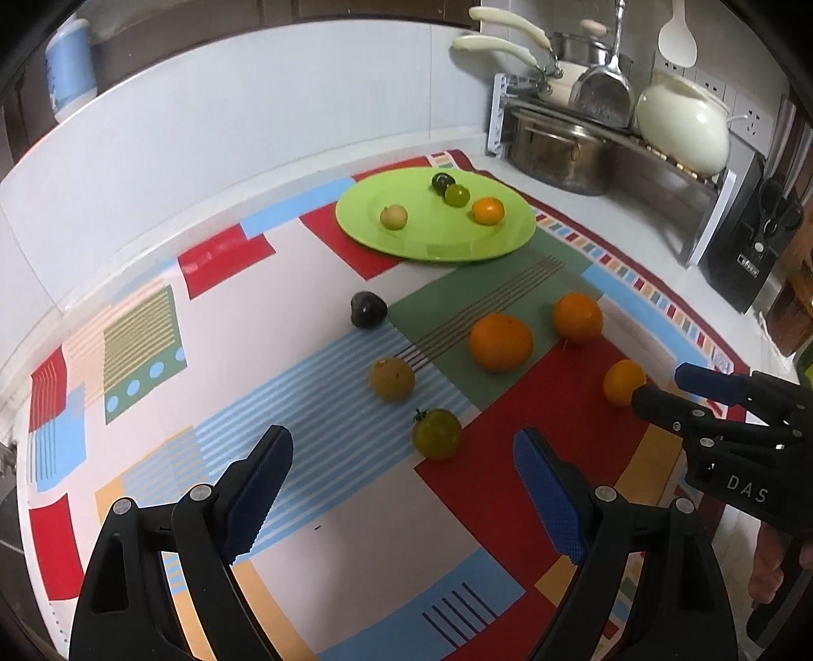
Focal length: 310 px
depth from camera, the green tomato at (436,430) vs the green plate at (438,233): closer
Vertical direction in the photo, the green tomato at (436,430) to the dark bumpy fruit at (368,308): up.
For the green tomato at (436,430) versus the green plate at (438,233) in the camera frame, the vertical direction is down.
